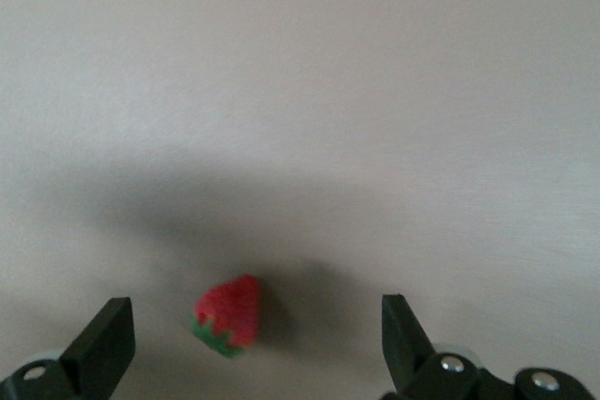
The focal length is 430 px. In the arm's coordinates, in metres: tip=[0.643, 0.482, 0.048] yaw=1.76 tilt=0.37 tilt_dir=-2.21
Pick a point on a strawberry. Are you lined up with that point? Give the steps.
Strawberry: at (226, 312)
Where the gripper would land: (286, 286)
Error right in the image ~ -0.023 m
Error up in the image ~ -0.009 m
Image right, in the arm's axes = (cos(yaw), sin(yaw)) = (cos(1.76), sin(1.76)) = (-0.188, 0.982)
Image up, in the arm's axes = (-sin(yaw), cos(yaw)) = (-0.982, -0.188)
Move = error right * image right + error up * image up = -0.023 * (-0.188, 0.982) + (-0.009) * (-0.982, -0.188) = (0.013, -0.021) m
Goal = tip + move = (0.643, 0.482) + (0.013, -0.021) = (0.656, 0.461) m
Length of the move = sqrt(0.013**2 + (-0.021)**2) = 0.025 m
Lined up (within 0.02 m)? 0.025 >= 0.02, so no
